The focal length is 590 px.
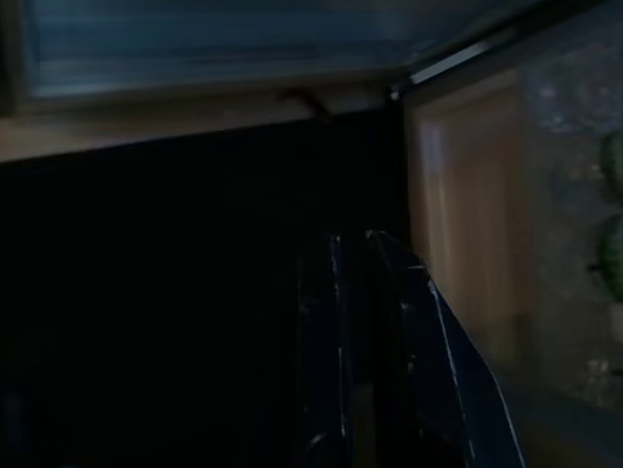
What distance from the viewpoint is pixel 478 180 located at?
2.187 feet

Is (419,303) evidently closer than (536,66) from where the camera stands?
Yes

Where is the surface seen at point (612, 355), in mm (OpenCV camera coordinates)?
(223, 89, 431)

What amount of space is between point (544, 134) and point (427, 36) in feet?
0.803

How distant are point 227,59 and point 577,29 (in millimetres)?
328

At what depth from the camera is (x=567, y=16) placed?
508 mm

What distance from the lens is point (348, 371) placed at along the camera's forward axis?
0.242 ft

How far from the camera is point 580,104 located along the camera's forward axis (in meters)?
0.423

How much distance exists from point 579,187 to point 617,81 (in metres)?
0.081

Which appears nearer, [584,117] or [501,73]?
[584,117]

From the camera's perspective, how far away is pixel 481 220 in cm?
66.8

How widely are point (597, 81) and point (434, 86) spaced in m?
0.309

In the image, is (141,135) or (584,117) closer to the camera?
(584,117)

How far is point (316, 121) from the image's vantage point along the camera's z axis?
743 millimetres

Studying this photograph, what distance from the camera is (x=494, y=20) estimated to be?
58.6 cm

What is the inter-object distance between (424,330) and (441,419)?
1.2 centimetres

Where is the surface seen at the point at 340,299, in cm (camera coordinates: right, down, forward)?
(0.4, 0.9, 8.3)

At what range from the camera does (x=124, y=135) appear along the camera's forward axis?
0.634m

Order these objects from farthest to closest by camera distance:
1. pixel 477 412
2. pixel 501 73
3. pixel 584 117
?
1. pixel 501 73
2. pixel 584 117
3. pixel 477 412

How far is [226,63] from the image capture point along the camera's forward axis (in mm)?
583

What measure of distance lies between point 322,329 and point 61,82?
1.745 feet

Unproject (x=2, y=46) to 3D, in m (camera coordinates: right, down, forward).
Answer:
(-0.204, -0.124, 0.377)

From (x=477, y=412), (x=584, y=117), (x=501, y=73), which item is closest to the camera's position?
(x=477, y=412)
